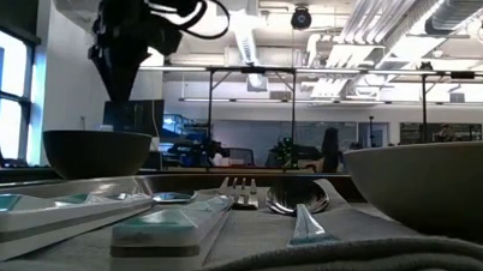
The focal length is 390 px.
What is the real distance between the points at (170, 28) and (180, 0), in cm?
5.3
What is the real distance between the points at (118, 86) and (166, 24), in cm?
11.9
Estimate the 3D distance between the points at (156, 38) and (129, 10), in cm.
8.5
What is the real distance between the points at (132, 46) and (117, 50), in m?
0.02
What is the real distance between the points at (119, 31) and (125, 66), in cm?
7.1
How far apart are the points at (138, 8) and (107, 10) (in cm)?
4.1
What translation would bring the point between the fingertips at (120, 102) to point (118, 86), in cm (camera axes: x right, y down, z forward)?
0.8, -1.9, -2.8
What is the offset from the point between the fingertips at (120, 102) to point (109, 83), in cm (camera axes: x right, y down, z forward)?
-2.1, -2.9, 1.2
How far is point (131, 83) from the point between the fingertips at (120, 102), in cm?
3.9
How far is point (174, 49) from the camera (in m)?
0.59
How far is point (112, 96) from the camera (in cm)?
57.0
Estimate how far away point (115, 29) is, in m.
0.47
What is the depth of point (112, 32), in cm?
48.1
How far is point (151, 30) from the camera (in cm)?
49.3
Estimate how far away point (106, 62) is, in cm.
57.2
